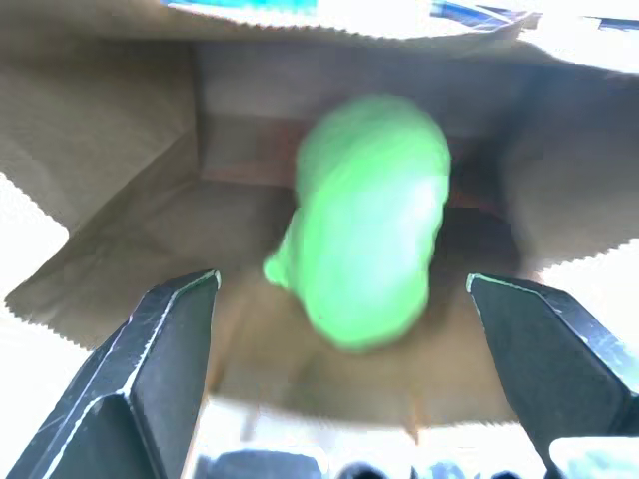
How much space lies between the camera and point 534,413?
79mm

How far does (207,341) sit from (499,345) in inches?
2.70

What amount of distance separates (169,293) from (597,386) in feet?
0.25

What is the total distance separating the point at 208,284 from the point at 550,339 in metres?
0.07

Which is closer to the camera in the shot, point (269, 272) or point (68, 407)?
point (68, 407)

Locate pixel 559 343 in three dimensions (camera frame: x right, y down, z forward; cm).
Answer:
(4.5, 1.9, 7.1)

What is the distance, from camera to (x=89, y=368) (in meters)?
0.06

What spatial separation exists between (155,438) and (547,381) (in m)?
0.07

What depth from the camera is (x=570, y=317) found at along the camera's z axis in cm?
7.1

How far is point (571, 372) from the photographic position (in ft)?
0.22

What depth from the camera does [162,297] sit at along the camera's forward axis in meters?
0.08

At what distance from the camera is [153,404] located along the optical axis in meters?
0.06

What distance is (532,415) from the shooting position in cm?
7.9

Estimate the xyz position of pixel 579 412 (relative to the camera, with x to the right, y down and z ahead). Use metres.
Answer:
(0.045, 0.030, 0.067)

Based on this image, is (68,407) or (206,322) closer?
(68,407)

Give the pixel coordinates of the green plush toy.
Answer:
[370,221]

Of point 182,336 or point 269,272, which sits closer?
point 182,336

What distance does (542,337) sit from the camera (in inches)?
2.99
